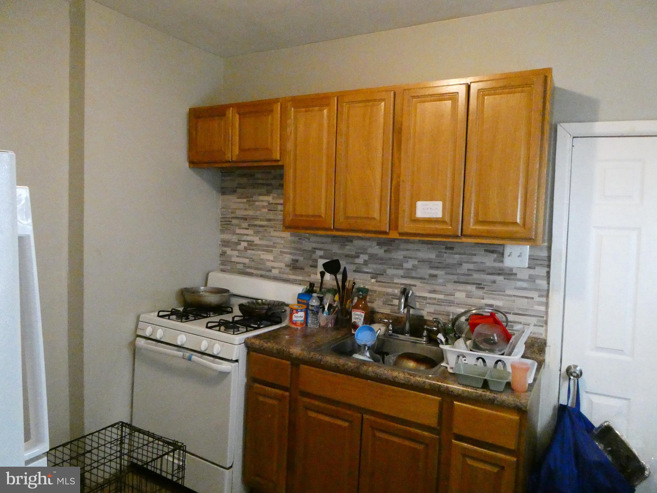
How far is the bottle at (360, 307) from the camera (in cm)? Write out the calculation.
Edges: (357, 288), (355, 330)
Physical size ≈ 25.0 cm
Size in the image = √((357 − 355)² + (330 − 288)²) = 42 px
Focal length ≈ 460 px
Depth = focal length × physical size ÷ size in the image = 460 × 25.0 ÷ 42 = 273.8 cm
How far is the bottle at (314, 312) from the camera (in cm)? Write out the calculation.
Edges: (315, 293), (312, 327)
Physical size ≈ 20.8 cm
Size in the image = √((315 − 312)² + (327 − 293)²) = 34 px
Depth = focal length × physical size ÷ size in the image = 460 × 20.8 ÷ 34 = 281.4 cm
